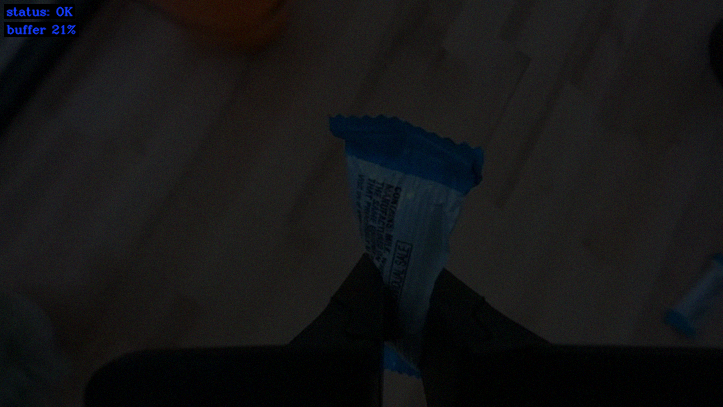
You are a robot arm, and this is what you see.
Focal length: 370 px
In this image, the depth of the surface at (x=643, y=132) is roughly three hundred eighty-six millimetres.
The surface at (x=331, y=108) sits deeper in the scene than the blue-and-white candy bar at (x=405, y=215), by two hundred fifty-seven millimetres.
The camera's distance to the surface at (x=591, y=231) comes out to three hundred sixty-eight millimetres.
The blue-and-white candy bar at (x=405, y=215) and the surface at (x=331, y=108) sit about two hundred seventy-six millimetres from each other.
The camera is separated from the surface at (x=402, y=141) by eighty-two millimetres.
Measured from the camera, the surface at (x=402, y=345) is eighty-nine millimetres away.
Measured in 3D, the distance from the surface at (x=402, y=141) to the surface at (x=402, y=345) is forty-nine millimetres.
